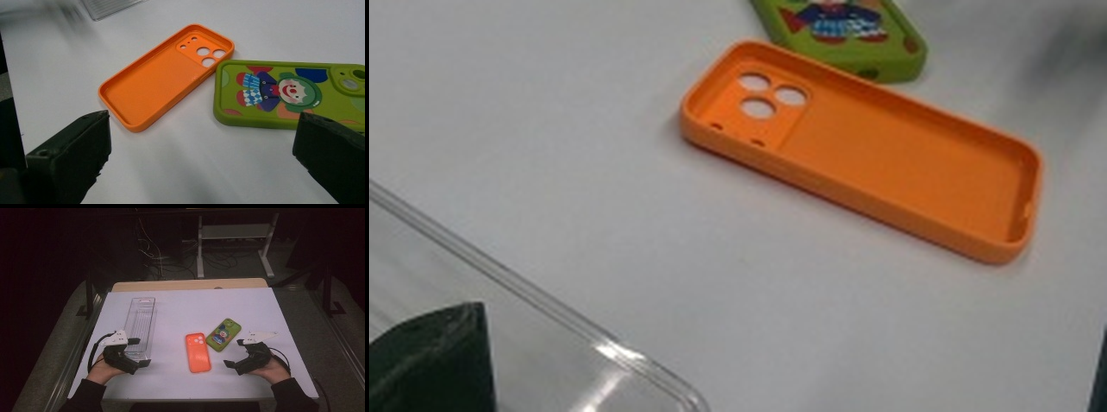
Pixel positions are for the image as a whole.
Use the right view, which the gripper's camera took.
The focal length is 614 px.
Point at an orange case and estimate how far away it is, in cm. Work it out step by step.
Location: (873, 159)
Endpoints: (696, 82), (1035, 215)
Size in pixels = √((1035 − 696)² + (215 − 82)²) = 364 px
True size ≈ 15.5 cm
Depth = focal length × true size ÷ size in pixels = 614 × 15.5 ÷ 364 = 26.1 cm
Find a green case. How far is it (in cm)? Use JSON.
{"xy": [831, 12], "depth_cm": 32.6}
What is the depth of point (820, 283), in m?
0.222
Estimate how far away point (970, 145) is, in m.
0.279
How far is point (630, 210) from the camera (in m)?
0.235
